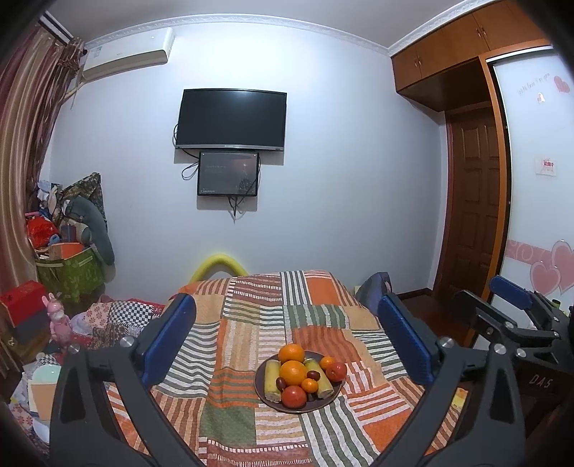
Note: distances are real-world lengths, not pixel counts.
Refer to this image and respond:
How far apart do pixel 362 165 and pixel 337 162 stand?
0.226m

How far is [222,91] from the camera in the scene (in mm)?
1226

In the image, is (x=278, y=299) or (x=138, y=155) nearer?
(x=278, y=299)

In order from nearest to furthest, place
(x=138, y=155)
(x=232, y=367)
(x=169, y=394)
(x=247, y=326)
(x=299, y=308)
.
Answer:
(x=169, y=394), (x=232, y=367), (x=247, y=326), (x=299, y=308), (x=138, y=155)

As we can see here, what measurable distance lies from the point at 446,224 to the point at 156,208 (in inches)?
101.88

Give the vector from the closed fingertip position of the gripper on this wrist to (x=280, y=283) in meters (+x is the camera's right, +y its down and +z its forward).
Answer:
(-0.028, 0.167, 0.729)

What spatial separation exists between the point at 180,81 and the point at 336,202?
4.971 feet

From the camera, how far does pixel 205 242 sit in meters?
1.452

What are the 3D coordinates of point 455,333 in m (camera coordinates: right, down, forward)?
(1.452, 0.875, 1.351)

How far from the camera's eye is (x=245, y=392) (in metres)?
0.370

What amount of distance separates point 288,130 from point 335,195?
0.594m

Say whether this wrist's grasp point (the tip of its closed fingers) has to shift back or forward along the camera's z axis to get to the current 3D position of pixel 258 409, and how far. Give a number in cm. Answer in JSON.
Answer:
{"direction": "forward", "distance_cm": 19.5}

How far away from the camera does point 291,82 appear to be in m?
1.386

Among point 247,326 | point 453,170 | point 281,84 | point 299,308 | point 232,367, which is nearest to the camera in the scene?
point 232,367

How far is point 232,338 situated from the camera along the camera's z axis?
0.542m

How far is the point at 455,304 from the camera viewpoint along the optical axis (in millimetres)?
109

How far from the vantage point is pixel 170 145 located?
1278mm

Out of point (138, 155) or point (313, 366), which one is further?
point (138, 155)

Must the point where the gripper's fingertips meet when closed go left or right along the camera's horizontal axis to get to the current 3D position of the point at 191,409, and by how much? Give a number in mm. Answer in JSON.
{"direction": "left", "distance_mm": 184}

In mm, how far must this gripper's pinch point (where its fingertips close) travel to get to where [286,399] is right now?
349

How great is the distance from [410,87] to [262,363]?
7.178 feet

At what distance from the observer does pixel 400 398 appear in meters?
0.327

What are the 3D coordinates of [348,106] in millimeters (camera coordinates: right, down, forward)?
(490, -1004, 1517)

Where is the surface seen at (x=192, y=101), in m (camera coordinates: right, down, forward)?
(-0.636, -0.877, 1.189)

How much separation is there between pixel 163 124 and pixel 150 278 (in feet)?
3.664

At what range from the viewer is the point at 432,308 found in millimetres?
1796

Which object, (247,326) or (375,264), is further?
(375,264)
